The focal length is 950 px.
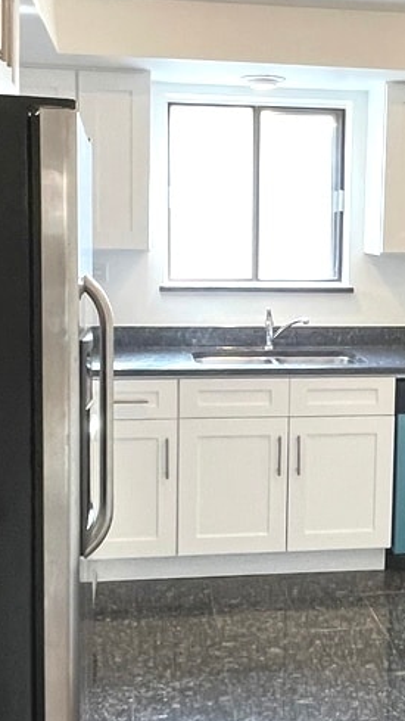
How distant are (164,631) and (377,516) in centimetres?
104

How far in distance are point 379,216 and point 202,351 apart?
1.01m

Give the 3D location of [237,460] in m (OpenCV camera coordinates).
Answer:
(0.15, 0.41, 3.90)

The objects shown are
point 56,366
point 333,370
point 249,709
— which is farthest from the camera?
point 333,370

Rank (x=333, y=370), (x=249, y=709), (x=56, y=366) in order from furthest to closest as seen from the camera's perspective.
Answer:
(x=333, y=370) > (x=249, y=709) > (x=56, y=366)

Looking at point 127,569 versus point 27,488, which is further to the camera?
point 127,569

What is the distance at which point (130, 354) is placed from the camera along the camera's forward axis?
4224 mm

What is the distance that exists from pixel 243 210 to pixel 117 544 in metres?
1.67

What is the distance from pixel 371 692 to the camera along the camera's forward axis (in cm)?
303

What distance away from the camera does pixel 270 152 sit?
4475 mm

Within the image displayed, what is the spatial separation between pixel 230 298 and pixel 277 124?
86 centimetres

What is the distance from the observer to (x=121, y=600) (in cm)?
380

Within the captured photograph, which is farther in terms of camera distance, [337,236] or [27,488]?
[337,236]

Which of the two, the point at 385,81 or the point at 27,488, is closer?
the point at 27,488

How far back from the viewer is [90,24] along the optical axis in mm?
3597

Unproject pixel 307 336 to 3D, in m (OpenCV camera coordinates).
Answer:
(0.50, -0.11, 4.48)

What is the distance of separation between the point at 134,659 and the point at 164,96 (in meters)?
2.45

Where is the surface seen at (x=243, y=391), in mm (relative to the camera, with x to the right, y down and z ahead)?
(171, 124, 3853)

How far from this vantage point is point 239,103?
4375 mm

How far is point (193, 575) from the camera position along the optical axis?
404 cm

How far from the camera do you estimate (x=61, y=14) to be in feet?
11.7

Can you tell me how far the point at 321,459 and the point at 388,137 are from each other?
141 cm

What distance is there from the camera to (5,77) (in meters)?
2.24
